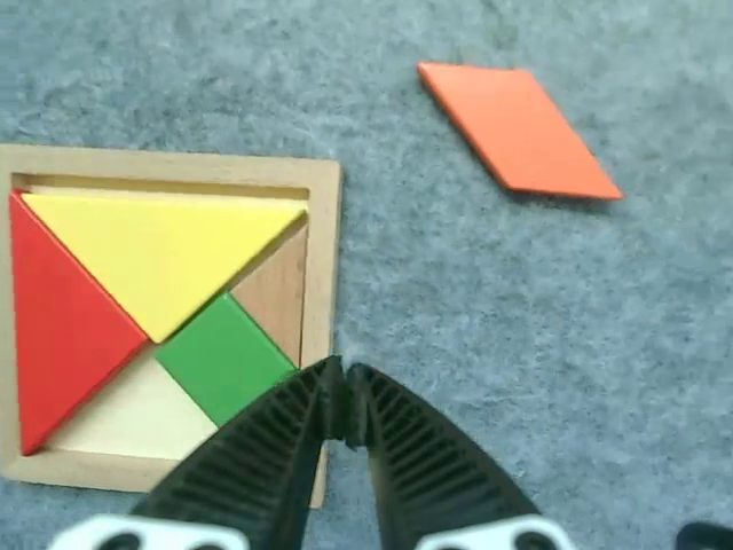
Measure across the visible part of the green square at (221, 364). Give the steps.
True span ≈ 3.4 cm
Endpoints: (189, 394), (261, 328)
Span in the image = √((261 − 189)² + (394 − 328)²) = 98 px
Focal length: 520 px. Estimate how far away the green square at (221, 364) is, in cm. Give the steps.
Depth = focal length × true span / span in the image = 520 × 3.4 / 98 = 18.0 cm
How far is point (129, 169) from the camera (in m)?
0.171
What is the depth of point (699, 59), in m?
0.159
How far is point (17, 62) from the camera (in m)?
0.178
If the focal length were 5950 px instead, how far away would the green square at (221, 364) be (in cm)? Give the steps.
Depth = focal length × true span / span in the image = 5950 × 3.4 / 98 = 206.4 cm
